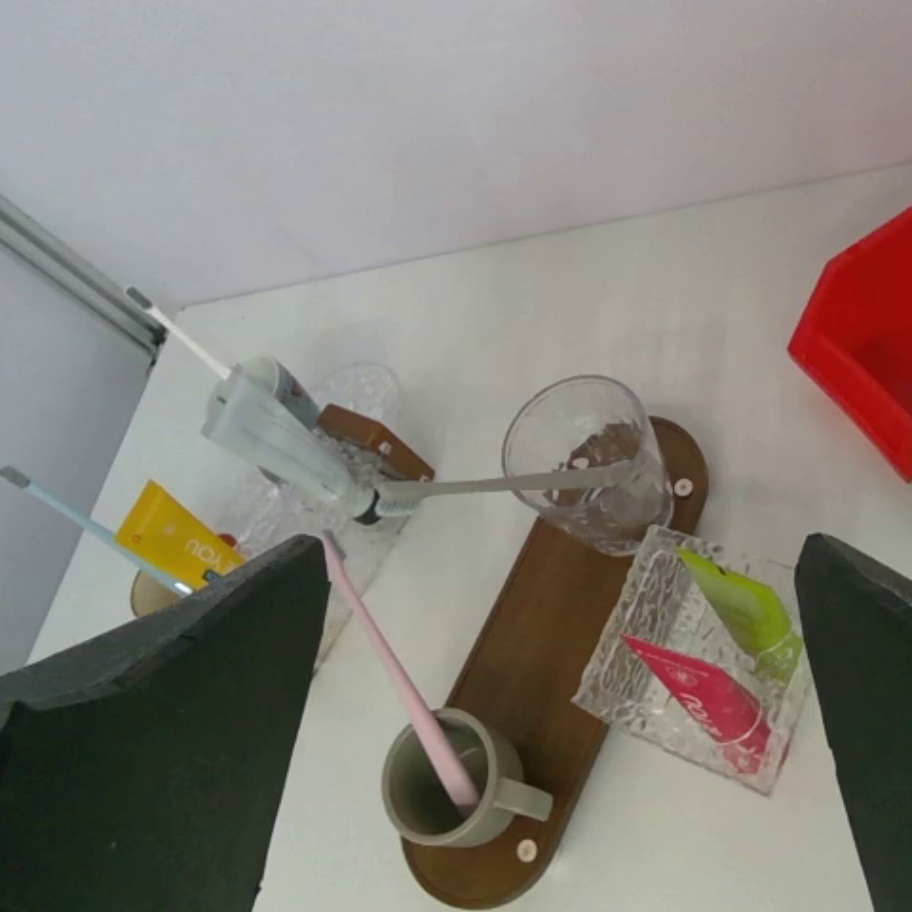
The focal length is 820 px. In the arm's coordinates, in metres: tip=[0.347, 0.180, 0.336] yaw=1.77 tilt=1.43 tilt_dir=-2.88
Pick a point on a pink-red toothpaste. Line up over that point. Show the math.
Pink-red toothpaste: at (717, 702)
Where the gripper would land: (822, 792)
Offset right in the image ≈ -0.023 m
Offset up in the image ≈ 0.022 m
Image right, in the arm's axes = (cos(yaw), sin(yaw)) = (cos(1.77), sin(1.77)) = (-0.198, 0.980)
Image up, in the arm's axes = (-sin(yaw), cos(yaw)) = (-0.980, -0.198)
Move = offset right · image right + offset up · image up = -0.023 · (-0.198, 0.980) + 0.022 · (-0.980, -0.198) = (-0.017, -0.027) m
Goal = tip + move = (0.347, 0.180) + (-0.017, -0.027) = (0.330, 0.153) m
Length of the move = √((-0.017)² + (-0.027)²) = 0.032 m
Lined up already (within 0.02 m)? 0.032 ≥ 0.02, so no
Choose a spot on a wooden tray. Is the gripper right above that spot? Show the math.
Wooden tray: at (515, 684)
Where the gripper would land: (822, 792)
Offset right in the image ≈ -0.164 m
Offset up in the image ≈ 0.066 m
Image right, in the arm's axes = (cos(yaw), sin(yaw)) = (cos(1.77), sin(1.77)) = (-0.198, 0.980)
Image up, in the arm's axes = (-sin(yaw), cos(yaw)) = (-0.980, -0.198)
Move = offset right · image right + offset up · image up = -0.164 · (-0.198, 0.980) + 0.066 · (-0.980, -0.198) = (-0.032, -0.174) m
Goal = tip + move = (0.347, 0.180) + (-0.032, -0.174) = (0.315, 0.006) m
Length of the move = √((-0.032)² + (-0.174)²) = 0.177 m
Lined up (within 0.02 m)? 0.177 ≥ 0.02, so no
